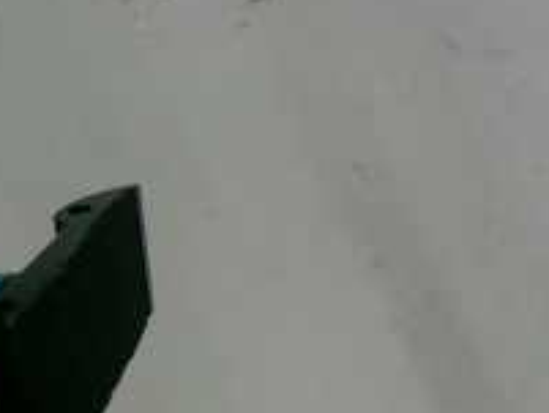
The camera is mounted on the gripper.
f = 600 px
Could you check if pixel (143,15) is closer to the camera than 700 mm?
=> Yep
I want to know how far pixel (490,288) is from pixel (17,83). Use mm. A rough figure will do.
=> 238 mm
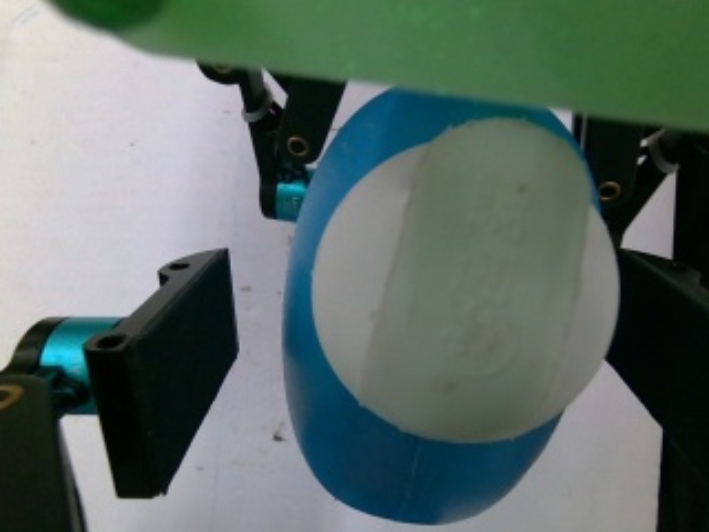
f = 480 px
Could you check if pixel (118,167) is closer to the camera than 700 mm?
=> Yep
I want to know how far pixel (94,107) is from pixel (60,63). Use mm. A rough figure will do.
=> 41 mm
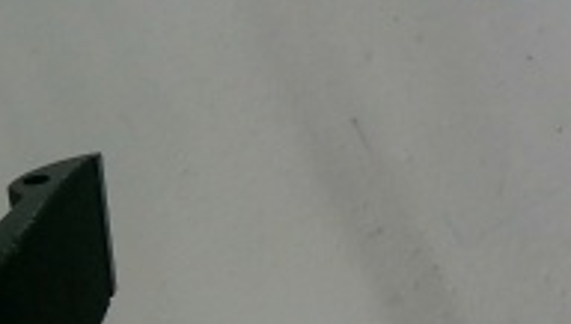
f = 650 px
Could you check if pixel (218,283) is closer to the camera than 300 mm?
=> Yep
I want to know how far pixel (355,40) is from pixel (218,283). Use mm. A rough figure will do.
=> 113 mm
